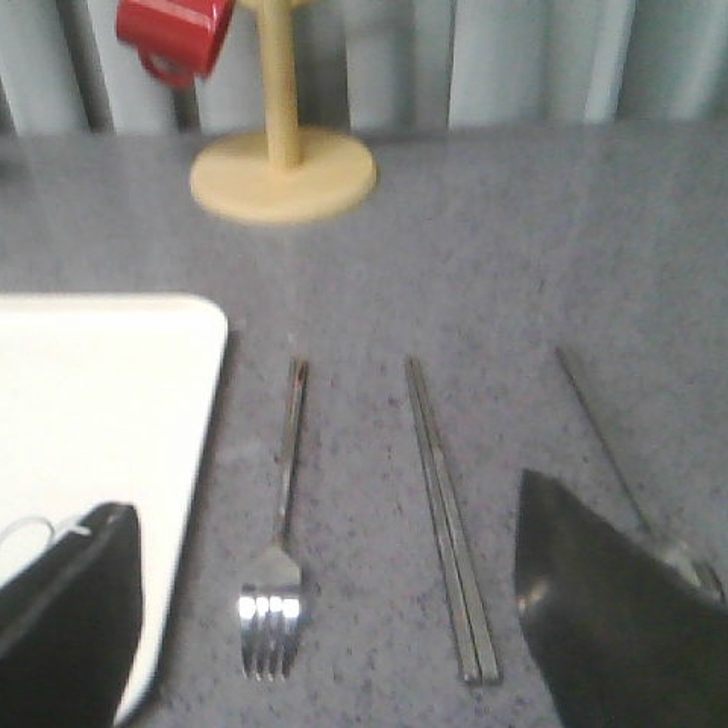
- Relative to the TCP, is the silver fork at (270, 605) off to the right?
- Nope.
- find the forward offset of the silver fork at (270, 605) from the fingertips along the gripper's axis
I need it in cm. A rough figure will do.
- I'd say 16 centimetres.
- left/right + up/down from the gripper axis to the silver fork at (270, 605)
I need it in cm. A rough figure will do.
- The gripper should go 2 centimetres left and 14 centimetres down.
